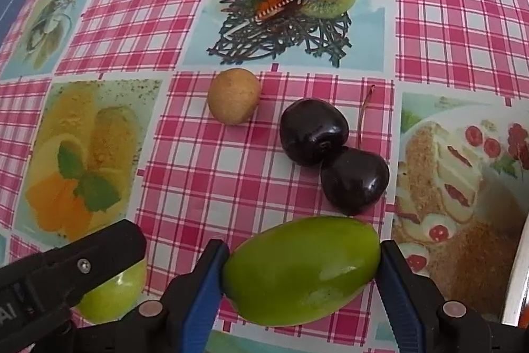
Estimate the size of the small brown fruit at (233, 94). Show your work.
Actual span ≈ 2.6 cm
Edge pixels: (227, 124), (239, 68)
Apparent span = √((239 − 227)² + (124 − 68)²) = 57 px
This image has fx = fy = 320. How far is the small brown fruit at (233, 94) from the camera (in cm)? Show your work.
Distance = focal length × actual span / apparent span = 320 × 2.6 / 57 = 14.6 cm
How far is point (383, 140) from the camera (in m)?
0.145
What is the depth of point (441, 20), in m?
0.159
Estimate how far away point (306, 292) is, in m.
0.096
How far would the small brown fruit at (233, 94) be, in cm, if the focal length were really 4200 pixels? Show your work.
Distance = focal length × actual span / apparent span = 4200 × 2.6 / 57 = 191.6 cm
